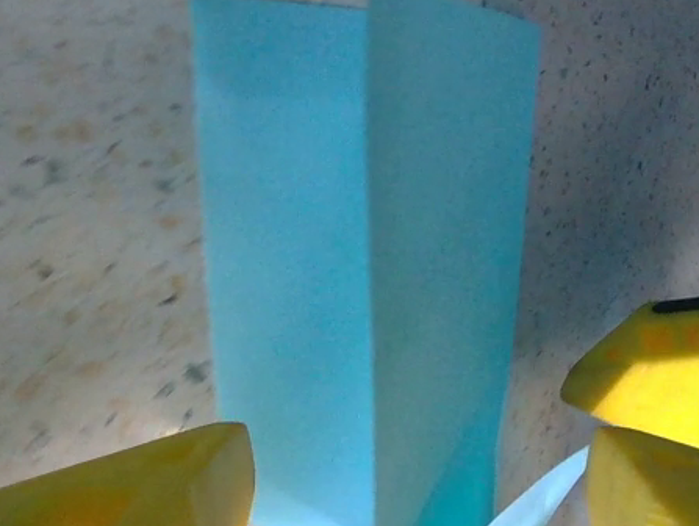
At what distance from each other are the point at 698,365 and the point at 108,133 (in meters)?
0.161

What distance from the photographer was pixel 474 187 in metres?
0.153

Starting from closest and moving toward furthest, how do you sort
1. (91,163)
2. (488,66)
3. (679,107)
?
(91,163) < (488,66) < (679,107)

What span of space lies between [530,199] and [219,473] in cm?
13.2

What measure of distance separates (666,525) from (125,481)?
0.063 metres

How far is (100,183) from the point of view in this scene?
0.100 metres

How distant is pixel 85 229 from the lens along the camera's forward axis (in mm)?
100

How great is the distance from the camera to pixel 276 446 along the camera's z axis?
0.134 meters

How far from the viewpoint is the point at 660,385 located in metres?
0.173

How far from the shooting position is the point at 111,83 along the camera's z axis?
9.7 centimetres

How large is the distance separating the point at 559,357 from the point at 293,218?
13.8 centimetres

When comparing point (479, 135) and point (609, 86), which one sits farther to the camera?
point (609, 86)

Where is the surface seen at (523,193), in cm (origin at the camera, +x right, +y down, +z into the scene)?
(5.2, -2.1, 17.7)

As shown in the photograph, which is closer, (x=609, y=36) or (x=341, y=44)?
(x=341, y=44)

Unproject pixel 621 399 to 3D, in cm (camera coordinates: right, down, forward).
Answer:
(8.2, 4.1, 17.8)

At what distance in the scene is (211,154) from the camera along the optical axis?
4.37 inches

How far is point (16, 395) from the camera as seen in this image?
0.327ft

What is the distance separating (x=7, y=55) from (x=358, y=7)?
0.065m

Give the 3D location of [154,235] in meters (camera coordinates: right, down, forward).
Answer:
(-0.033, -0.005, 0.108)

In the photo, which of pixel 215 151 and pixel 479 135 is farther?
pixel 479 135

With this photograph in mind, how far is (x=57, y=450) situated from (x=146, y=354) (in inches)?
0.78

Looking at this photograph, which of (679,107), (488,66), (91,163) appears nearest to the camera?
(91,163)

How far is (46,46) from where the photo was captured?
9.1 centimetres
